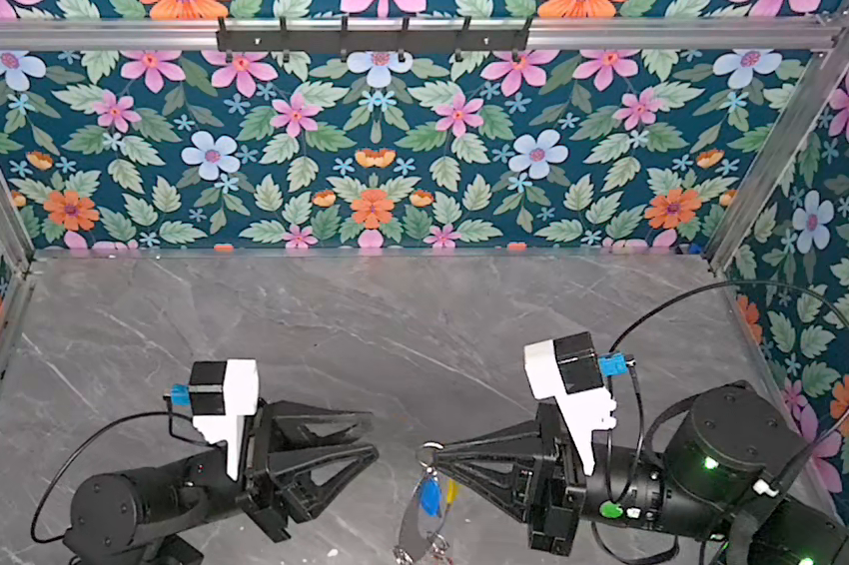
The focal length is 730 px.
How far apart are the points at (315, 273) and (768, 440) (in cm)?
83.0
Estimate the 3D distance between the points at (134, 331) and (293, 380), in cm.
26.2
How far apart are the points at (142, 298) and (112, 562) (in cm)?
69.3
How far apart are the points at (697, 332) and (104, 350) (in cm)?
90.9
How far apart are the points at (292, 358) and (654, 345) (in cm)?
55.2
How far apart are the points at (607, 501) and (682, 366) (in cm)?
67.3
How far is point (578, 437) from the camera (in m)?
0.496
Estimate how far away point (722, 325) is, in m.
1.141
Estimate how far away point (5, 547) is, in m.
0.915
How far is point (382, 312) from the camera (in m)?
1.155
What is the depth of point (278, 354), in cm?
110.4
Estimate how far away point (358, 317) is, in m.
1.148
